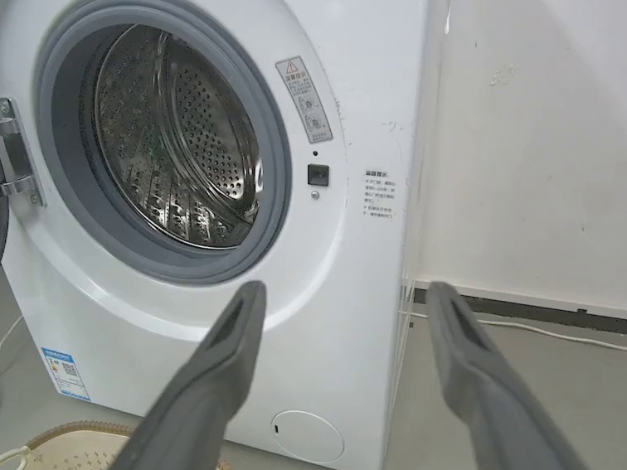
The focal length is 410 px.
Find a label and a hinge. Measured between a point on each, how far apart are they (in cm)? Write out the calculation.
Label: at (290, 67), depth ≈ 38.3 cm
Hinge: at (2, 129), depth ≈ 49.7 cm
Difference in the image plane ≈ 37.3 cm
Depth difference = 49.7 - 38.3 = 11.4 cm
Distance = √(difference in the image plane² + depth difference²) = √(37.3² + 11.4²) = 39.0 cm
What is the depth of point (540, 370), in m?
0.86
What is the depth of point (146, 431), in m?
0.07
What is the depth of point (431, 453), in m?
0.69
